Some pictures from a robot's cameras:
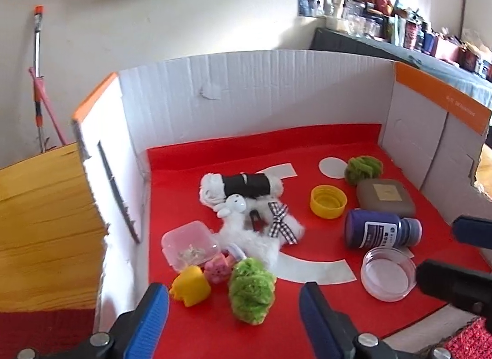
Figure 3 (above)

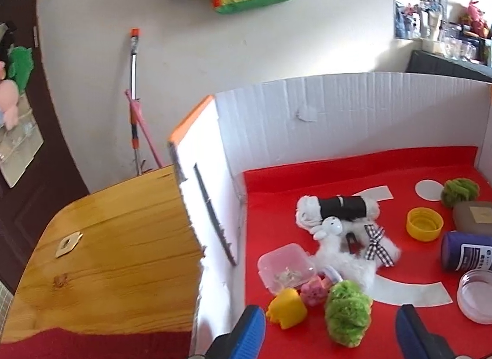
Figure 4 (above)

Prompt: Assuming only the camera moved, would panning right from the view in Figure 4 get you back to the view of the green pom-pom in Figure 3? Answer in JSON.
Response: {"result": "yes"}

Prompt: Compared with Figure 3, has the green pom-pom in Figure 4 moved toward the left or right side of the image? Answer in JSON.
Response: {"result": "right"}

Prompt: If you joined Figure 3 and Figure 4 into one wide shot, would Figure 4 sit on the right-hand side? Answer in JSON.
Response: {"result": "no"}

